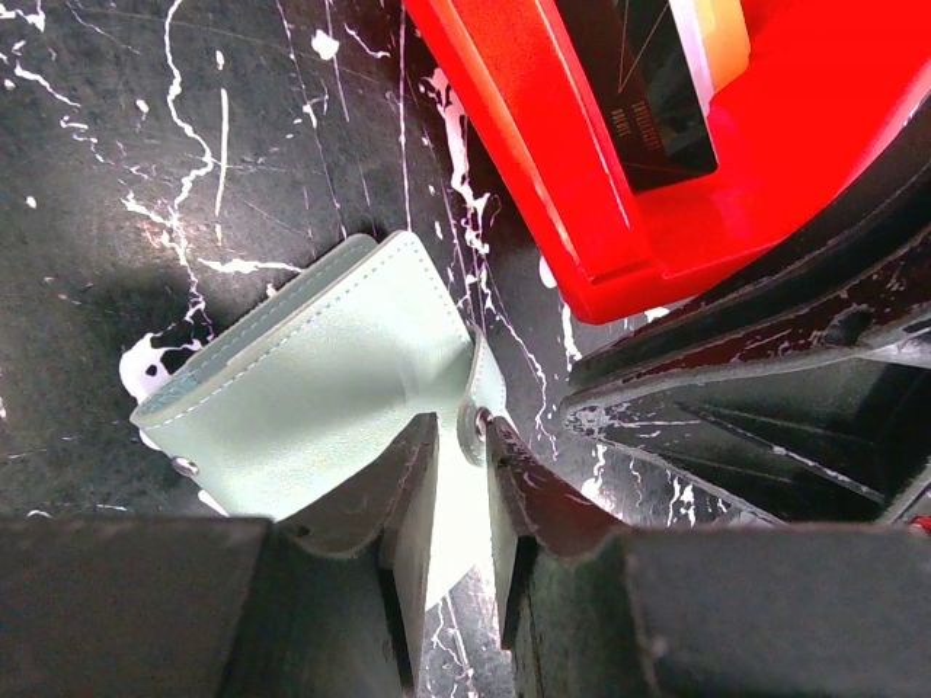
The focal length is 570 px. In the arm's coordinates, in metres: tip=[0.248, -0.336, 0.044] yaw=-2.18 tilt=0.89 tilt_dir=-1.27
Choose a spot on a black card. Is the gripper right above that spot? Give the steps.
Black card: pixel (626, 39)
Where the gripper would land: (460, 427)
Error right in the image ≈ 0.044 m
Error up in the image ≈ 0.099 m
Image right, in the arm's axes = (cos(yaw), sin(yaw)) = (cos(-2.18), sin(-2.18)) = (-0.572, -0.820)
Image up, in the arm's axes = (-sin(yaw), cos(yaw)) = (0.820, -0.572)
Move = error right × image right + error up × image up = 0.044 × (-0.572, -0.820) + 0.099 × (0.820, -0.572) = (0.056, -0.093) m
Target = tip + move = (0.248, -0.336) + (0.056, -0.093) = (0.304, -0.429) m
Distance to move = √(0.056² + (-0.093)²) = 0.109 m
Lined up (within 0.02 m)? 0.109 ≥ 0.02, so no
